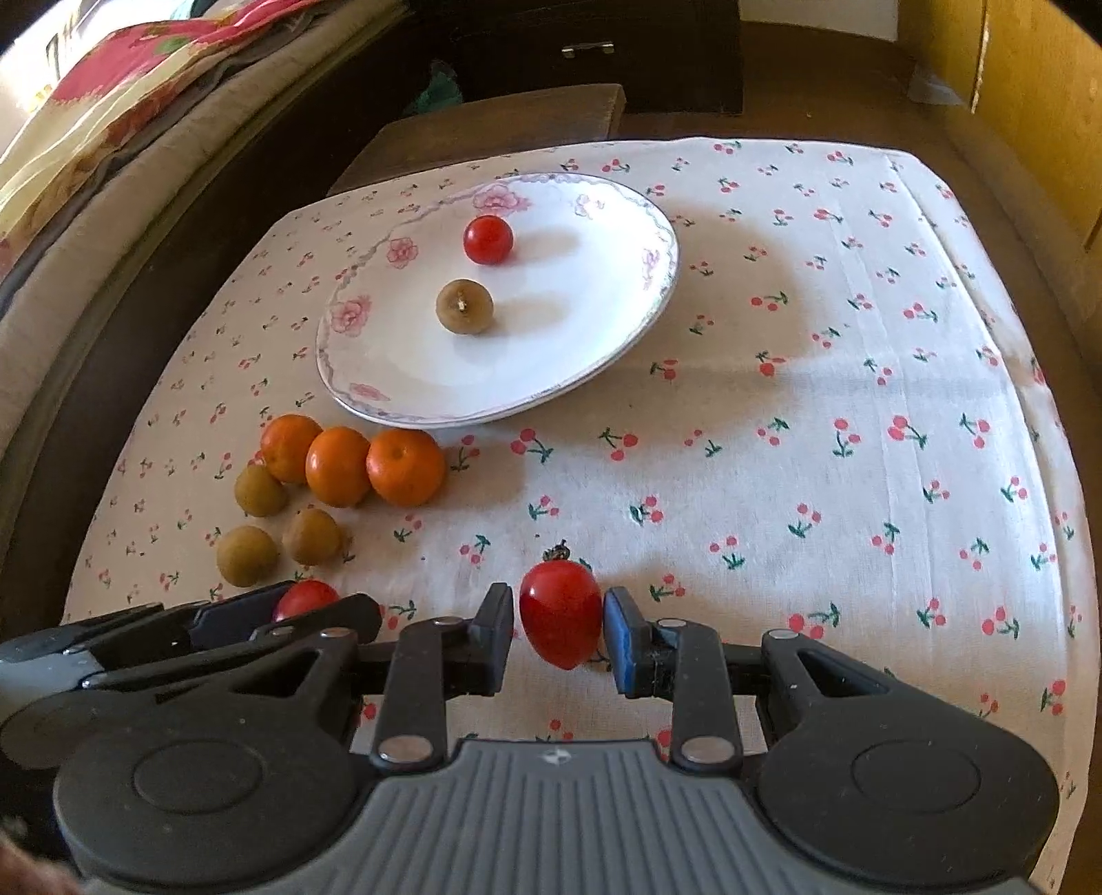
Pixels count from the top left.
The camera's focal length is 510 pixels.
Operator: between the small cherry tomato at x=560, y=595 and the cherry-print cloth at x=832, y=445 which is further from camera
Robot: The cherry-print cloth
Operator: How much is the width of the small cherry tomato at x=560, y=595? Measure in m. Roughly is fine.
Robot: 0.02 m
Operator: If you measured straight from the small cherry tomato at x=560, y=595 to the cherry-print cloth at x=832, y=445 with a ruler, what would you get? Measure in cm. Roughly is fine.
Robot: 13 cm
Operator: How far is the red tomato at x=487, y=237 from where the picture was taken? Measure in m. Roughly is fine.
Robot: 0.25 m
